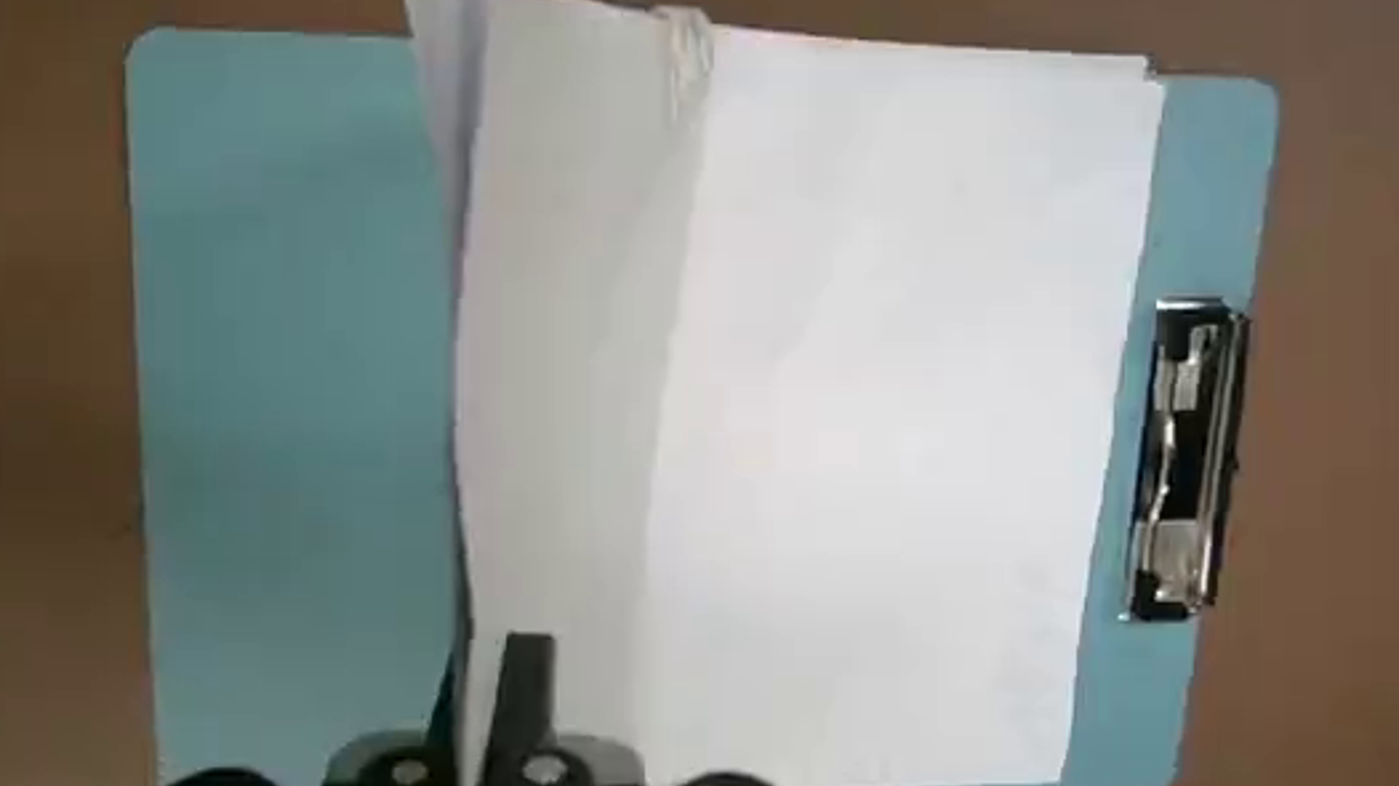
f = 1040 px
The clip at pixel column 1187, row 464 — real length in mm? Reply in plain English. Approximately 99mm.
